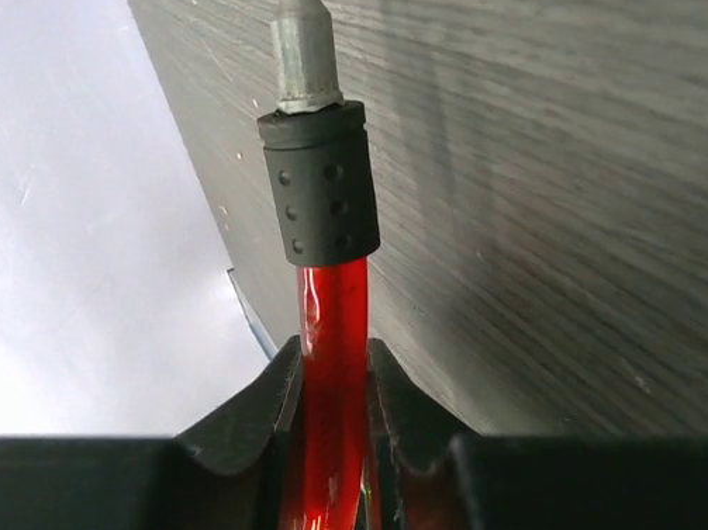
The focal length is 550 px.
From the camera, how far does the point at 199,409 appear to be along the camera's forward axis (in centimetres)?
72.2

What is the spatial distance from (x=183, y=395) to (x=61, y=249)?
25.3 centimetres

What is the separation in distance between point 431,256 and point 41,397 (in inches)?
24.74

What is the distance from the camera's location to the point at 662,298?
0.216ft

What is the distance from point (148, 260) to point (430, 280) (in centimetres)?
52.1

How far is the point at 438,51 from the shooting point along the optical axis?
0.278ft

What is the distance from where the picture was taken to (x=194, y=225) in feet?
1.944

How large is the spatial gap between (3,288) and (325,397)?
21.52 inches

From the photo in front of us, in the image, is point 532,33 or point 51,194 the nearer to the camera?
point 532,33

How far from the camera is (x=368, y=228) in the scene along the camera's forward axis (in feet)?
0.297

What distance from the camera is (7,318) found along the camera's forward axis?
0.547m

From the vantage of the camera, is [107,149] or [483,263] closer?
[483,263]

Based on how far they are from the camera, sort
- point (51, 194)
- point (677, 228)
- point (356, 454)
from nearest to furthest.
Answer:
point (677, 228) < point (356, 454) < point (51, 194)

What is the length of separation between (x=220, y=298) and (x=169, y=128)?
0.212 meters

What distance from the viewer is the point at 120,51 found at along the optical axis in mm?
483

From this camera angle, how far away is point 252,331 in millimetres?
687

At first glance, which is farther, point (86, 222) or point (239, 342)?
point (239, 342)

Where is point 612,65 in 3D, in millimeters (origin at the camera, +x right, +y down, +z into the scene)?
(27, -21, 58)

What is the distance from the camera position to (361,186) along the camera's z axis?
0.087 meters

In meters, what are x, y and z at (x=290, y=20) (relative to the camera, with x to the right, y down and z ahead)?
(-0.009, -0.034, 0.078)

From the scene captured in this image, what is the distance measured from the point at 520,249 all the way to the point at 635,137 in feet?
0.102

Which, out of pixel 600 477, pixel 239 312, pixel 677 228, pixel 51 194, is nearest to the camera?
pixel 600 477

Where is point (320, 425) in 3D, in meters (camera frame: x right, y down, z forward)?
(-0.006, 0.030, 0.103)
